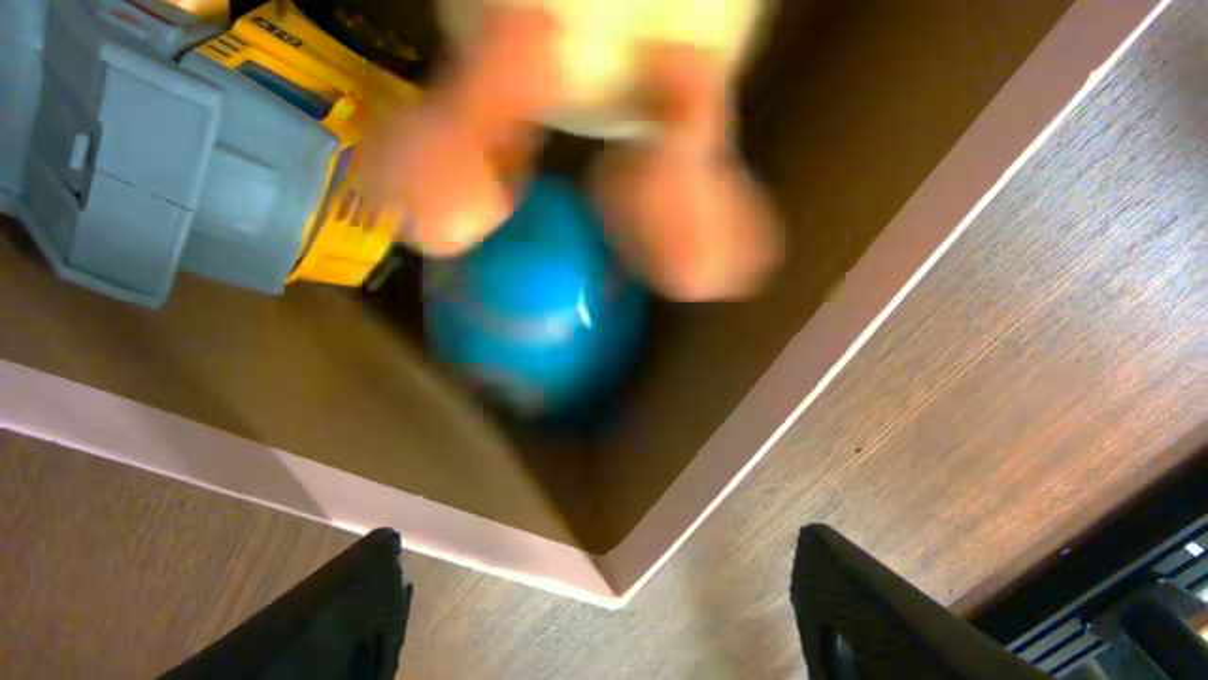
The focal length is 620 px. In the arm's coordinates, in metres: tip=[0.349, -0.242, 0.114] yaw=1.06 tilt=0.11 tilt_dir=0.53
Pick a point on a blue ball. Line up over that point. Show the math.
Blue ball: pixel (538, 320)
Going straight down, the gripper lands at: (578, 342)
Error right in the image ≈ -0.009 m
Error up in the image ≈ 0.006 m
Image right, in the arm's axes = (cos(yaw), sin(yaw)) = (cos(1.06), sin(1.06)) = (0.489, 0.872)
Image up, in the arm's axes = (-sin(yaw), cos(yaw)) = (-0.872, 0.489)
Move = error right · image right + error up · image up = -0.009 · (0.489, 0.872) + 0.006 · (-0.872, 0.489) = (-0.010, -0.005) m
New position = tip + move = (0.349, -0.242) + (-0.010, -0.005) = (0.339, -0.247) m
Length of the move = √((-0.010)² + (-0.005)²) = 0.011 m
Lined up before moving (within 0.02 m)? 0.011 < 0.02, so yes
